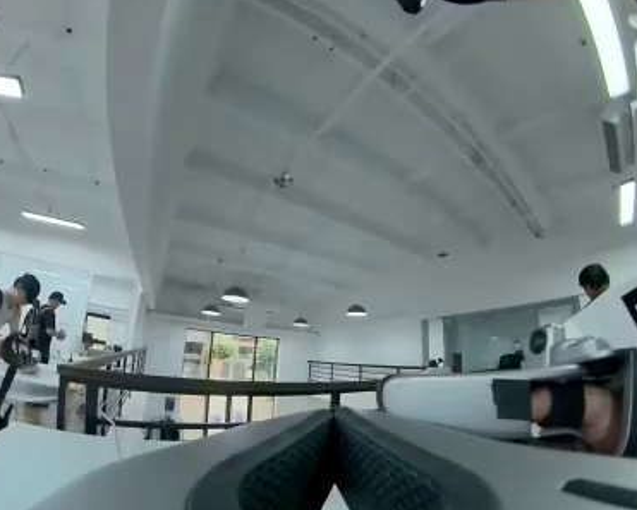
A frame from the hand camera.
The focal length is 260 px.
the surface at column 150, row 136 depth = 1.3 meters
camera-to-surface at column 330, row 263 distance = 6.7 meters
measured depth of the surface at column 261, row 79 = 2.4 meters
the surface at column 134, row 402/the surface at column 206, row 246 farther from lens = The surface at column 206, row 246
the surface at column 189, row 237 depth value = 5.5 meters
